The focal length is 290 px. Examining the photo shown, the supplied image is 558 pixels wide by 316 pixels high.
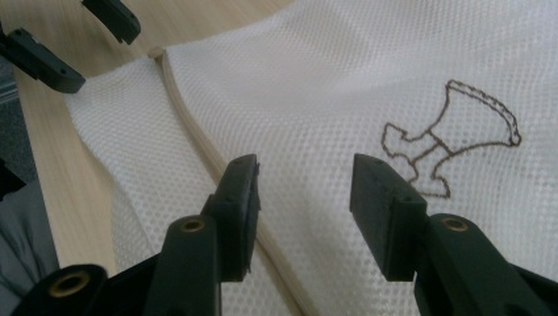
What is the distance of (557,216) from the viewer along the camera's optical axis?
16.1 centimetres

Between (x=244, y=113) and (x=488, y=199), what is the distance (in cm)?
16.2

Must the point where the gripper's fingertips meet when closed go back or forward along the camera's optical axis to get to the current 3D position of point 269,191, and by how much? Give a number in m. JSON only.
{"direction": "forward", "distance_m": 0.059}

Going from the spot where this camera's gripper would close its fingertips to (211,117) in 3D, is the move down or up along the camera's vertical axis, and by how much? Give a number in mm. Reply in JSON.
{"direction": "up", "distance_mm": 34}

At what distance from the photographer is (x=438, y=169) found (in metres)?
0.176

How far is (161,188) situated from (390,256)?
0.143 m

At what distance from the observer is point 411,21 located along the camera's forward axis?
24.6cm

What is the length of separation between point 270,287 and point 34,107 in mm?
218

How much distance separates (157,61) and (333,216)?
189 mm

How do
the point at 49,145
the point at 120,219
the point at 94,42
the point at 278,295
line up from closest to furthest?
the point at 278,295 → the point at 120,219 → the point at 49,145 → the point at 94,42

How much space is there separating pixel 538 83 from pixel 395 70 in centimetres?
9.6

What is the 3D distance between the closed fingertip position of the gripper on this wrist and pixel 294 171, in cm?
6.2

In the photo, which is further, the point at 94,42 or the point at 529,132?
the point at 94,42

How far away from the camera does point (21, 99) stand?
21.7 cm

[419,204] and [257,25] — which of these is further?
[257,25]

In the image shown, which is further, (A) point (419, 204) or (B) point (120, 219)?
(B) point (120, 219)

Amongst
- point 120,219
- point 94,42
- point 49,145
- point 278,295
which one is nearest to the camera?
point 278,295

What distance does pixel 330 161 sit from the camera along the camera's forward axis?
0.175 meters

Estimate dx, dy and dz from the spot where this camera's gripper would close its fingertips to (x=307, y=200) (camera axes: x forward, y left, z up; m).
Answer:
(0.053, -0.008, -0.018)

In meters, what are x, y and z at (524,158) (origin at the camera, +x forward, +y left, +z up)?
(0.177, -0.153, -0.001)

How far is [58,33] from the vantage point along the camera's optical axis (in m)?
0.254

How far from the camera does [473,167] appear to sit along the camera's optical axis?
175 mm

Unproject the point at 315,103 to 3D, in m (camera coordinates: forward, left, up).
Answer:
(0.206, -0.026, 0.039)

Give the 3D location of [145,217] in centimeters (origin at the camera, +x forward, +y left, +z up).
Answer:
(16.6, 7.7, -3.5)

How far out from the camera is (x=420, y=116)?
0.632ft

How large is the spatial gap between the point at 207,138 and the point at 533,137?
0.685ft

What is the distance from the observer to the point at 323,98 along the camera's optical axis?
0.209 m
